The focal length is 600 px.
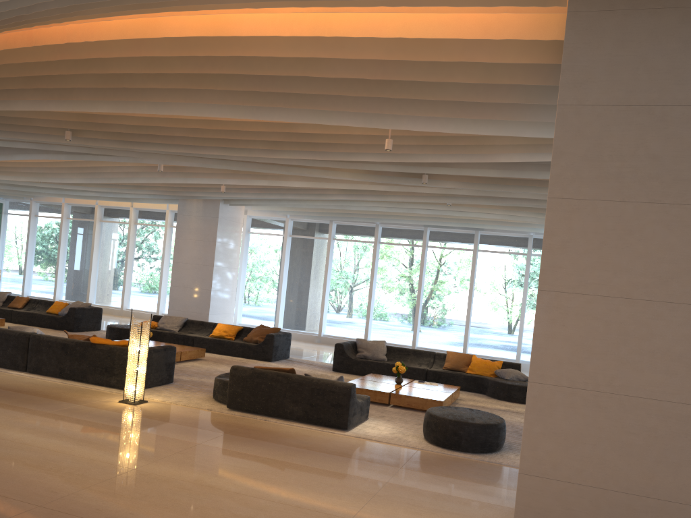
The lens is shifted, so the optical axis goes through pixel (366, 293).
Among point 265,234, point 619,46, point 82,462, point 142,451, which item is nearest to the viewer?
point 619,46

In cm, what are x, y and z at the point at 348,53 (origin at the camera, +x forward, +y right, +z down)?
(547, -16, -219)

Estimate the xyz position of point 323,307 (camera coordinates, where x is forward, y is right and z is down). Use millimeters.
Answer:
(17046, -1215, 390)

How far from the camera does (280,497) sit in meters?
4.87

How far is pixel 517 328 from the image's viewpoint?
15.6m

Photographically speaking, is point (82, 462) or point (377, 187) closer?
point (82, 462)

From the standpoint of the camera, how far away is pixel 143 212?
19246mm

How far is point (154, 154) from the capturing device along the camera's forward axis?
32.3ft

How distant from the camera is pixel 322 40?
551 centimetres

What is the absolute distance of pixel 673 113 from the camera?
381cm

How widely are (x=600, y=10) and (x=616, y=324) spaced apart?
207cm

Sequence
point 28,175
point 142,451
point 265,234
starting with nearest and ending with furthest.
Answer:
point 142,451 < point 28,175 < point 265,234

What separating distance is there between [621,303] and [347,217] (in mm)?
12999

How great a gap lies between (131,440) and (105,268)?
1520 centimetres

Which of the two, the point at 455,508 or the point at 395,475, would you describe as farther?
the point at 395,475

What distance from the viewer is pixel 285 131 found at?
8.14m

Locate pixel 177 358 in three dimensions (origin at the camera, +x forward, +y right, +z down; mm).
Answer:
(10863, -3432, 1180)

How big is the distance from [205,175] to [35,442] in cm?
732

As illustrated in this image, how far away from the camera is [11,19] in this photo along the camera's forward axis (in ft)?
17.1

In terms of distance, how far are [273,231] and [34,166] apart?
6387 millimetres

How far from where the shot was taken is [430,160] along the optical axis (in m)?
7.96

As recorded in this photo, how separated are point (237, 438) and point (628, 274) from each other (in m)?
4.37

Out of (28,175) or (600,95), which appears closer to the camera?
(600,95)
